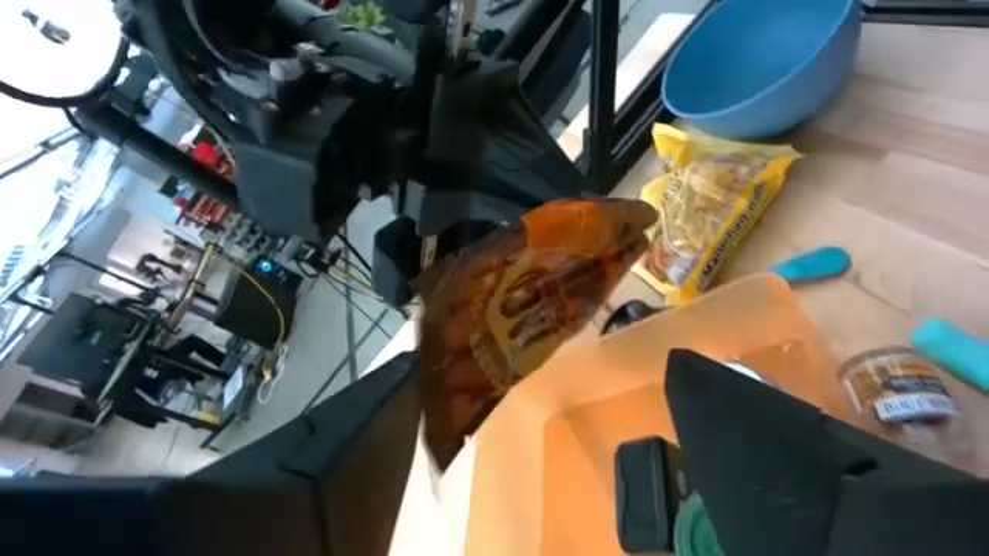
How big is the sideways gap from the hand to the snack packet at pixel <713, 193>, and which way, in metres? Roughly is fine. right: 0.15 m
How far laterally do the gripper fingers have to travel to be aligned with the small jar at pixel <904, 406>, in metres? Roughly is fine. right: 0.18 m
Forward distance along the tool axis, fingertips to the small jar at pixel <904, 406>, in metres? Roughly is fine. 0.10 m
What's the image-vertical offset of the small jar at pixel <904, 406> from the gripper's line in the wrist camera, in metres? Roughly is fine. down: 0.08 m
